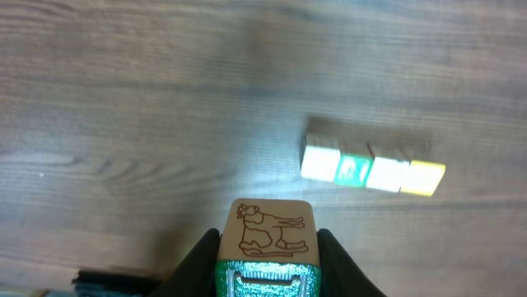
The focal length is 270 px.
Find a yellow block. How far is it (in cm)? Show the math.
Pixel: (425, 173)
Edges: (406, 175), (440, 180)
Size in pixels = sqrt((440 - 406)^2 + (180 - 175)^2) = 34 px
Real size: about 3.0 cm
Depth = focal length * real size / size in pixels = 270 * 3.0 / 34 = 23.8 cm
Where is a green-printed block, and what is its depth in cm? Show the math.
Pixel: (354, 167)
Edges: (337, 166), (368, 174)
Size in pixels = sqrt((368 - 337)^2 + (174 - 166)^2) = 32 px
Real size: about 2.8 cm
Depth = focal length * real size / size in pixels = 270 * 2.8 / 32 = 23.6 cm
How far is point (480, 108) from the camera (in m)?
0.23
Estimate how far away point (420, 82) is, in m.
0.23
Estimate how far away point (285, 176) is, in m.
0.28
